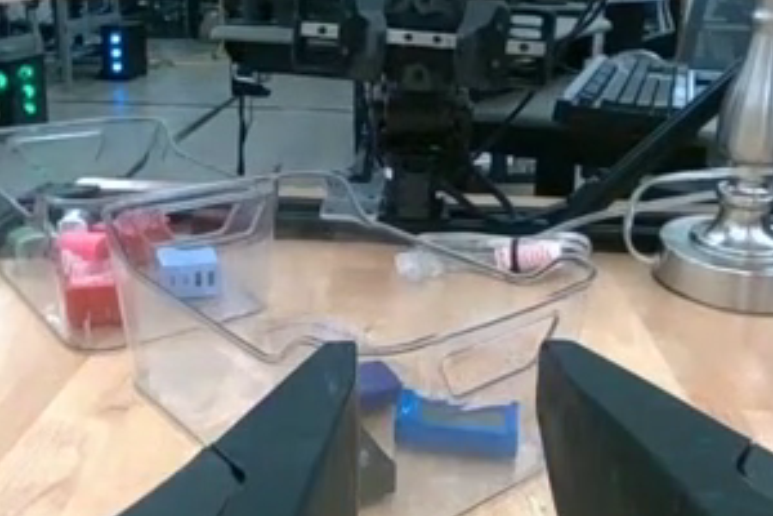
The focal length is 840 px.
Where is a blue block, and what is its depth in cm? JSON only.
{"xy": [439, 429], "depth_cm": 44.8}
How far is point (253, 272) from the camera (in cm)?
64.7
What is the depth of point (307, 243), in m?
0.758
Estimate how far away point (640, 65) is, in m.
1.285
